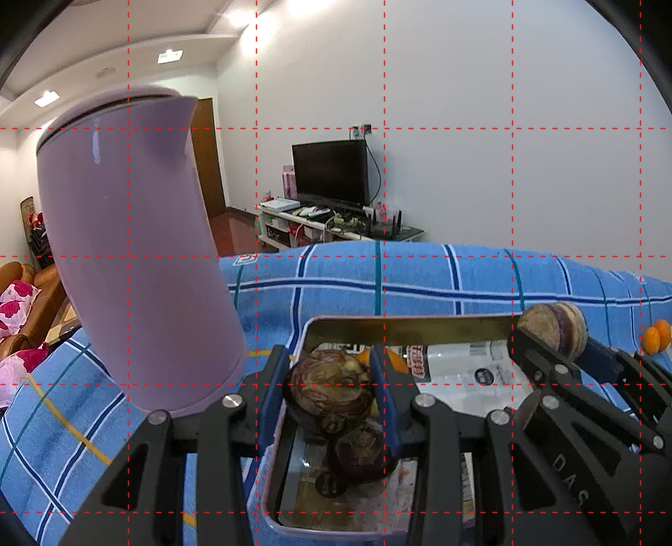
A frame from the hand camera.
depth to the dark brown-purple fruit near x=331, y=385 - 9.7 centimeters.
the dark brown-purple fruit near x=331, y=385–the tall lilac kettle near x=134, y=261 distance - 12.3 centimeters.
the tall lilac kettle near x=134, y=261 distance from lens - 11.3 centimeters.
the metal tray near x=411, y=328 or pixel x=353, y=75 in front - The metal tray near x=411, y=328.
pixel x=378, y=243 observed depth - 28.1 centimeters.
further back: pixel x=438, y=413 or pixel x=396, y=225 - Pixel x=396, y=225.
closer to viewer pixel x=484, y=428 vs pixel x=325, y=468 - Pixel x=484, y=428.
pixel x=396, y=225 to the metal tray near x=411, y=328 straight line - 132.8 centimeters.
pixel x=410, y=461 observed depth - 13.2 centimeters.
